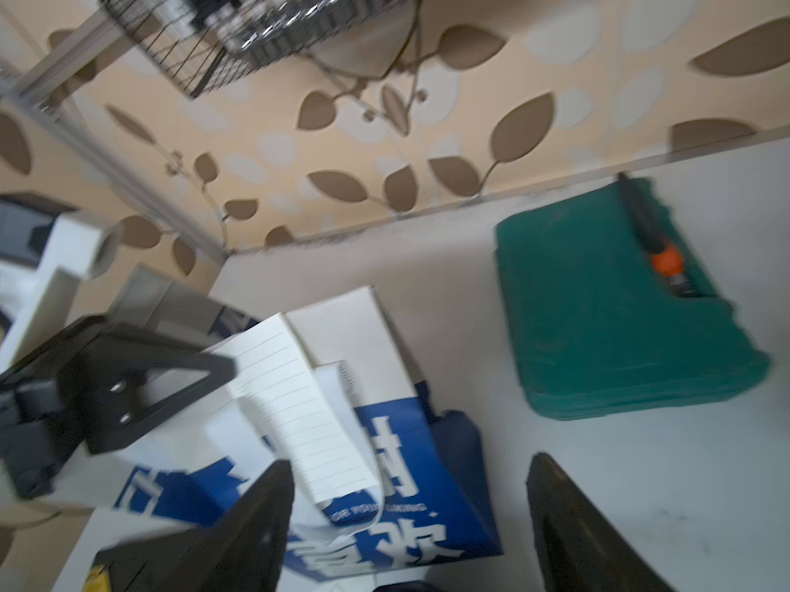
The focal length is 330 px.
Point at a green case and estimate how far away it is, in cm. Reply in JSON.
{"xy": [617, 346], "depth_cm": 30.3}
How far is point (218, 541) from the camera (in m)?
0.065
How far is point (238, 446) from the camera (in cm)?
23.9
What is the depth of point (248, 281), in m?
0.733
